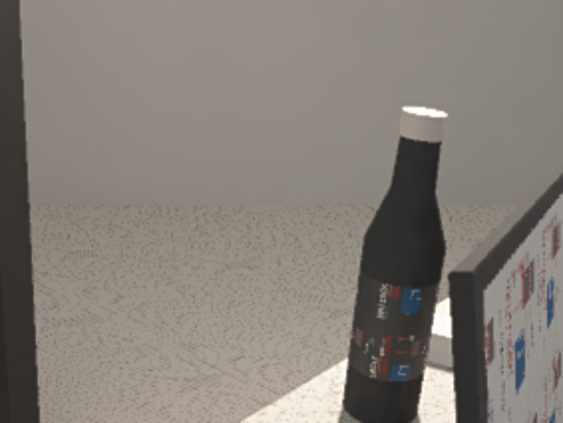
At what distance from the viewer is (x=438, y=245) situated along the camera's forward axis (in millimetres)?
473

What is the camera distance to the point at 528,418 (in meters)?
0.273

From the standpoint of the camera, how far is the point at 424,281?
0.473 metres

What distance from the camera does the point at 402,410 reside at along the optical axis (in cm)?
50.4

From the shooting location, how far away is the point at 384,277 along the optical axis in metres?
0.474

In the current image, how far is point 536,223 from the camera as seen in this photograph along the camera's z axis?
0.925ft
